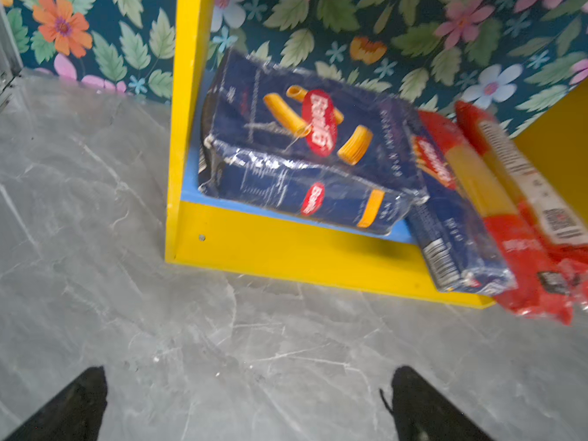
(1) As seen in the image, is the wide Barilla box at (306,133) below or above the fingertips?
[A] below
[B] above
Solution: [B] above
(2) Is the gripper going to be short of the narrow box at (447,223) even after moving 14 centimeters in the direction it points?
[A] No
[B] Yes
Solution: [B] Yes
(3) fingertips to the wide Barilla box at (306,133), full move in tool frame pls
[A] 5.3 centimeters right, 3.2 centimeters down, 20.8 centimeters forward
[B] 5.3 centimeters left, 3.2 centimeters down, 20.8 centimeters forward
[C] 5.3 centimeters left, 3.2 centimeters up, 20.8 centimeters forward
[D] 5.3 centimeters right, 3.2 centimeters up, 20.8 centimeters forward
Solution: [D] 5.3 centimeters right, 3.2 centimeters up, 20.8 centimeters forward
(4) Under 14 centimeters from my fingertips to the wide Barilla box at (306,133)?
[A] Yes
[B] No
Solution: [B] No
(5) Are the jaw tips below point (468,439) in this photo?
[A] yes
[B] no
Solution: [B] no
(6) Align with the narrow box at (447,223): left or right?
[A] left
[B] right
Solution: [B] right
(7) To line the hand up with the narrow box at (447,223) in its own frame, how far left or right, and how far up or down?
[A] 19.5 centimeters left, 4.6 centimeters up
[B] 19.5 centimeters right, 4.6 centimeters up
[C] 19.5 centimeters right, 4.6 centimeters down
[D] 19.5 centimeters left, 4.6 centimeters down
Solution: [C] 19.5 centimeters right, 4.6 centimeters down
